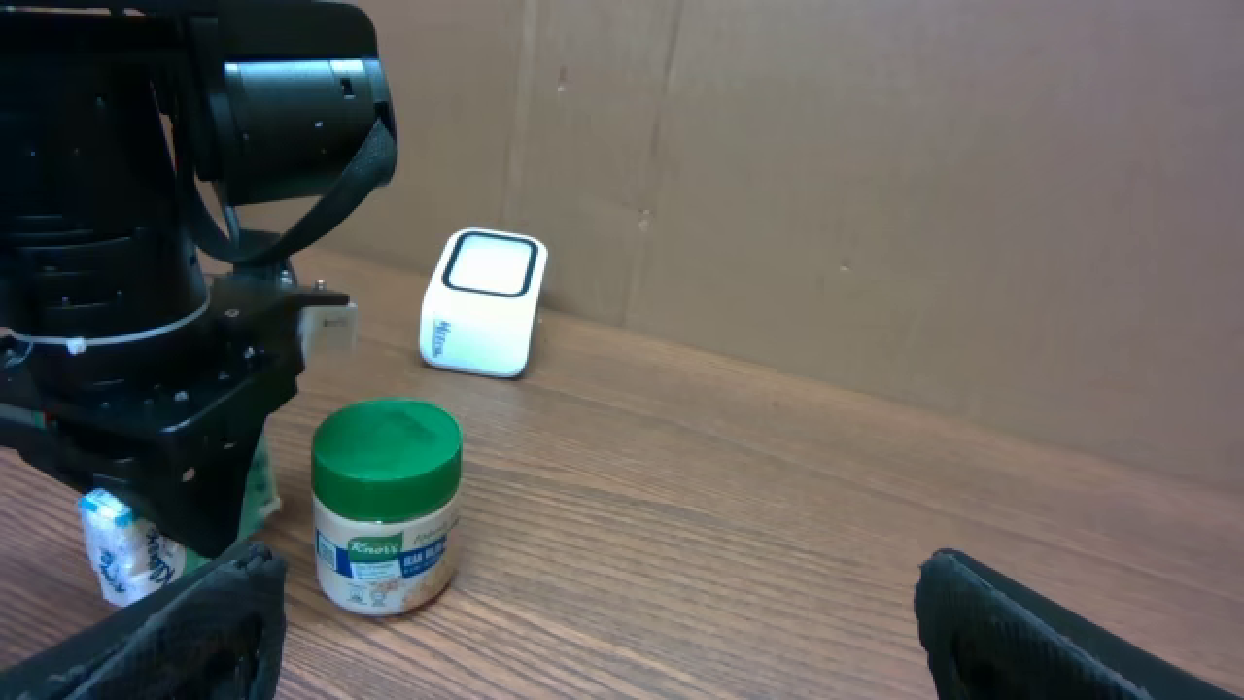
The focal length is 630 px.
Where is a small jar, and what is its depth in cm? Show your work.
Pixel: (385, 446)
Edge pixels: (387, 399), (387, 613)
Size in the image = 613 - 399 = 214 px
True size ~ 9.8 cm
Depth = focal length * true size / size in the image = 630 * 9.8 / 214 = 28.9 cm
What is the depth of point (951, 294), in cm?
56.0
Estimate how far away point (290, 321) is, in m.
0.278
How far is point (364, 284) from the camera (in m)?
0.657
